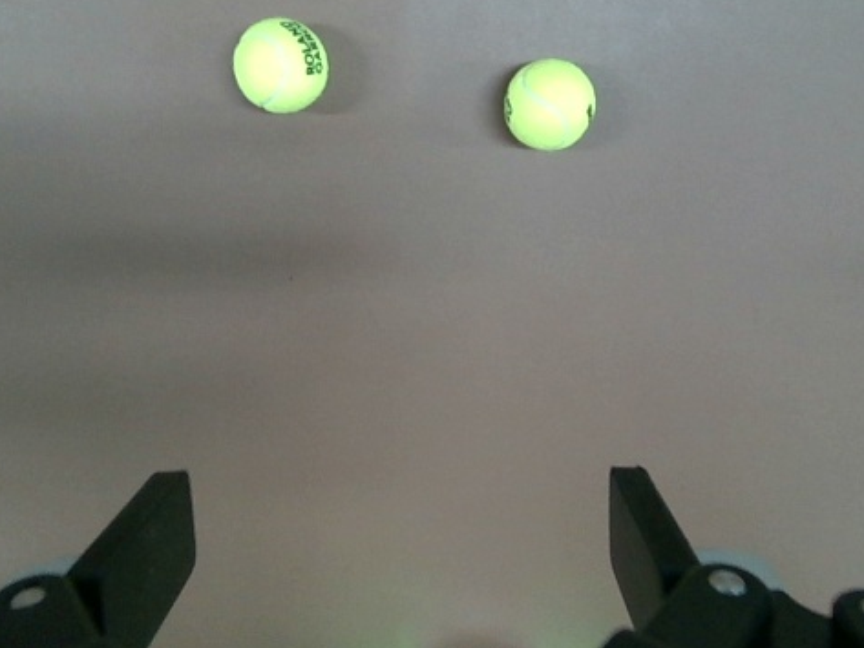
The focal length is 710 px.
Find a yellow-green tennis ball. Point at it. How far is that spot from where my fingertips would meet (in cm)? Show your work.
Where the fingertips would meet: at (401, 480), depth ≈ 16.4 cm
Yellow-green tennis ball: at (280, 57), depth ≈ 48.9 cm
Forward = object depth - fingertip depth = 48.9 - 16.4 = 32.5 cm
Right of the fingertips ≈ -10.5 cm
Down from the fingertips ≈ -17.5 cm
Total distance = √(forward² + right² + down²) = √(32.5² + (-10.5)² + (-17.5)²) = 38.4 cm
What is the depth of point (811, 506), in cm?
66.6
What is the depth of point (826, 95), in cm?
57.0
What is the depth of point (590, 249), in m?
0.597
